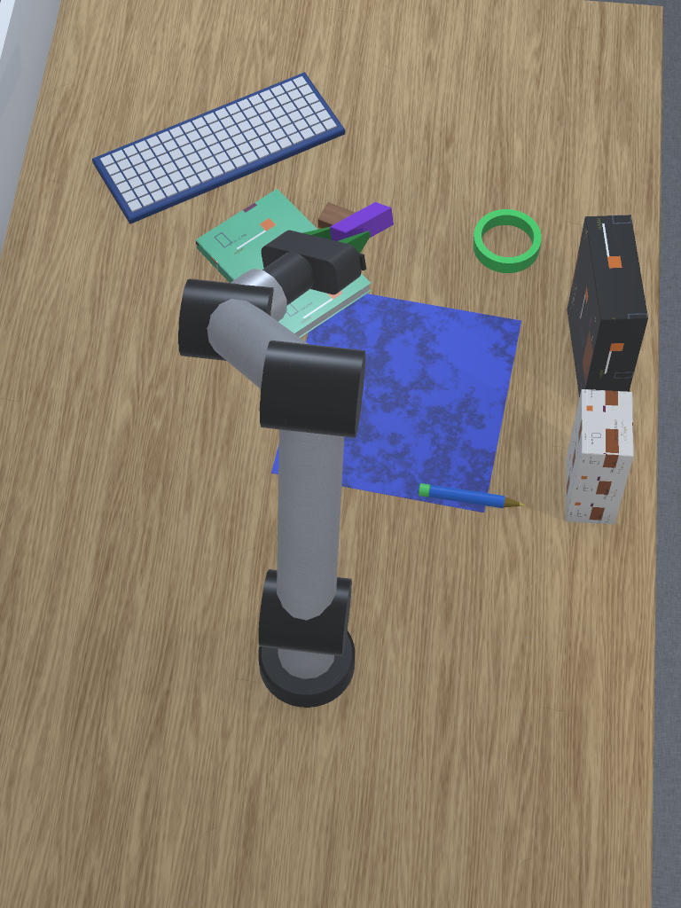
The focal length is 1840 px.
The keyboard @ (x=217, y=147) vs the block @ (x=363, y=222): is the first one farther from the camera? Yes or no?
Yes
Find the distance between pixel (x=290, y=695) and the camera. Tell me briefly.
Estimated at 2.3 metres.
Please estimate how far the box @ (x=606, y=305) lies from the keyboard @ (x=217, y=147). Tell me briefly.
Roughly 0.7 metres.
